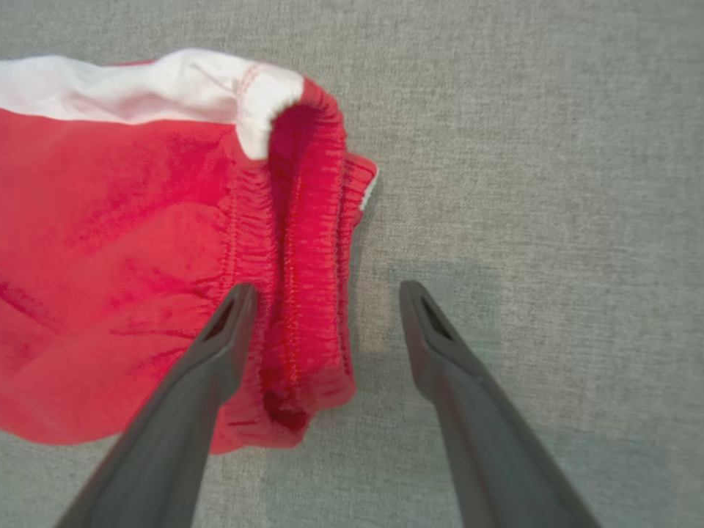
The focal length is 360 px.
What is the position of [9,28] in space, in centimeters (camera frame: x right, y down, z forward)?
(-17.9, -12.4, 16.2)

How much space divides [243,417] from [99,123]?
0.121 m

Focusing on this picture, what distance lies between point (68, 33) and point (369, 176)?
171 millimetres

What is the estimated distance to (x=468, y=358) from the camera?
0.265 feet

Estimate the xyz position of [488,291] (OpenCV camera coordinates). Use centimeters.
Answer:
(4.7, 1.0, 13.2)

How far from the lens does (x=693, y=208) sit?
0.419 ft

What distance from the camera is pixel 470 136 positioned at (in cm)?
13.5

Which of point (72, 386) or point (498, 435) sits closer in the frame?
point (498, 435)

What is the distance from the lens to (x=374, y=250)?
136mm

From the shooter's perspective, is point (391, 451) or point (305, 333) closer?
point (305, 333)

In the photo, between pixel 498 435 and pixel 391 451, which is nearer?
pixel 498 435

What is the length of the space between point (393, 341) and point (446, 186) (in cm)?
5.9

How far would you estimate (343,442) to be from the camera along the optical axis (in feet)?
0.445

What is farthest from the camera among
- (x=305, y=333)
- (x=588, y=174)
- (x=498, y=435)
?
(x=588, y=174)

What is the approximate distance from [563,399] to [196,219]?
14.0 cm

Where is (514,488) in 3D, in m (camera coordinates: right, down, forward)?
(0.025, 0.035, 0.059)

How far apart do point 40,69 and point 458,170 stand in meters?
0.170

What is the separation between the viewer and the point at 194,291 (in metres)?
0.124

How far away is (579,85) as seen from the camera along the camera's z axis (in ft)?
0.436

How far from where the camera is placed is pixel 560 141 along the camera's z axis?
5.20 inches

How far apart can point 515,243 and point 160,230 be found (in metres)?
0.126

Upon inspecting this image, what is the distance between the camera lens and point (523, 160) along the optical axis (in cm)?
13.3

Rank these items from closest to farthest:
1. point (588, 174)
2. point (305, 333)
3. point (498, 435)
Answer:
point (498, 435) → point (305, 333) → point (588, 174)
